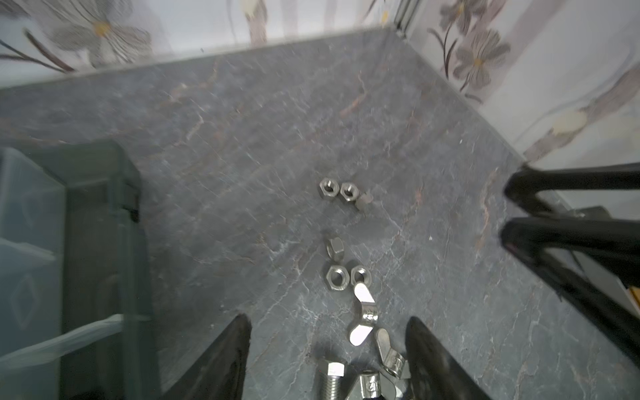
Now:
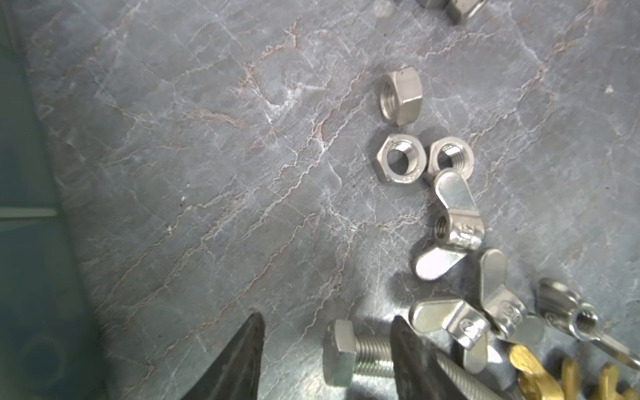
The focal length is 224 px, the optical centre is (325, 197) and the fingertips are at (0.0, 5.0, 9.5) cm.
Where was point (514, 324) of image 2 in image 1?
[400, 368]
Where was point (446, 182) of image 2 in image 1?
[358, 288]
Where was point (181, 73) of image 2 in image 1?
[227, 237]
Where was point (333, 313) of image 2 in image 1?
[306, 373]
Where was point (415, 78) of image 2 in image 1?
[340, 241]
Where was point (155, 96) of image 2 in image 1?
[212, 249]
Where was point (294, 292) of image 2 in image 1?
[283, 360]
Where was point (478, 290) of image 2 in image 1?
[379, 354]
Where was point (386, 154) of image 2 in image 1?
[330, 276]
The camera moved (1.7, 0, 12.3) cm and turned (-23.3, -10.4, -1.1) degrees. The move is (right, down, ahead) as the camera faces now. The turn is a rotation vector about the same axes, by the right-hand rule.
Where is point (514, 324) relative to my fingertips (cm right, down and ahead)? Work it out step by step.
In image 1: (400, 368)
Lens distortion: small
With the camera's turn undone = (400, 368) rotated by (23.3, 10.4, 1.1) degrees = (427, 261)
Disparity in x = 427 - 514 = -87 px
Pixels from centre = 427 - 325 = 102 px
Depth = (focal length * move right - pixels from centre * move ahead) / disparity = (224 * 1.7 - 102 * 12.3) / (-87) = (380.8 - 1254.6) / (-87) = -873.8 / (-87) = 10.0 cm
Right of the camera: about 8.5 cm
Down from the camera: about 5.3 cm
From the fingertips = (right, down, depth) - fingertips = (8.5, 5.3, 10.0) - (0.0, 5.0, 9.5) = (8.5, 0.3, 0.5) cm
Between the fingers? no
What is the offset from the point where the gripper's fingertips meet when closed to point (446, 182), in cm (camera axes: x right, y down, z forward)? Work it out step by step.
In image 1: (358, 288)
Lens distortion: small
With the camera's turn undone = (358, 288) rotated by (23.3, 10.4, 1.1) degrees = (397, 195)
Disparity in x = 397 - 446 = -49 px
Pixels from centre = 397 - 325 = 72 px
Depth = (focal length * move right - pixels from centre * move ahead) / disparity = (224 * 1.7 - 72 * 12.3) / (-49) = (380.8 - 885.6) / (-49) = -504.8 / (-49) = 10.3 cm
Right of the camera = (x - centre x) * depth / focal length = (446 - 325) * 10.3 / 224 = 5.6 cm
Down from the camera = (y - centre y) * depth / focal length = (182 - 197) * 10.3 / 224 = -0.7 cm
From the fingertips = (right, down, depth) - fingertips = (5.6, -0.7, 10.3) - (0.0, 5.0, 9.5) = (5.6, -5.7, 0.8) cm
Between the fingers? no
